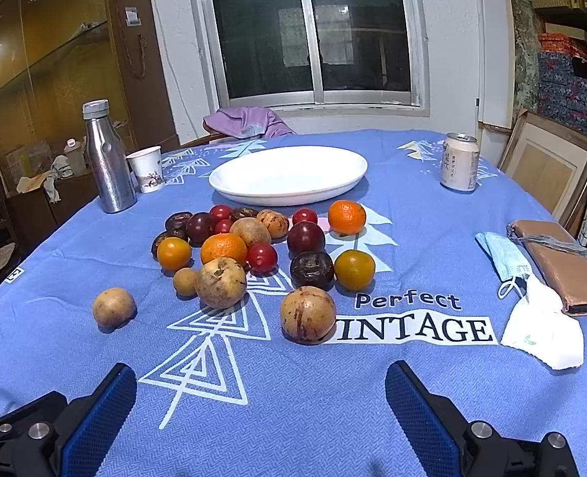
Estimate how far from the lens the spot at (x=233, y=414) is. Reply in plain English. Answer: About 17.6 cm from the camera.
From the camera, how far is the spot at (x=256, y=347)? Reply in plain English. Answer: 22.3 cm.
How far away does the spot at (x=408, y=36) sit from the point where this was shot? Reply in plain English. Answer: 134.4 cm from the camera.
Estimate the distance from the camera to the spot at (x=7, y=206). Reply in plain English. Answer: About 128.6 cm.
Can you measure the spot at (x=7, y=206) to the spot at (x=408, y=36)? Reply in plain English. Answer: About 248.8 cm.
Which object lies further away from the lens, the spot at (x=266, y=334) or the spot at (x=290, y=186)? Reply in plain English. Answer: It's the spot at (x=290, y=186).
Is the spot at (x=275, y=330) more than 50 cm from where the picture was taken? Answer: No
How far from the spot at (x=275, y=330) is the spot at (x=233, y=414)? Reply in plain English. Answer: About 8.2 cm apart.
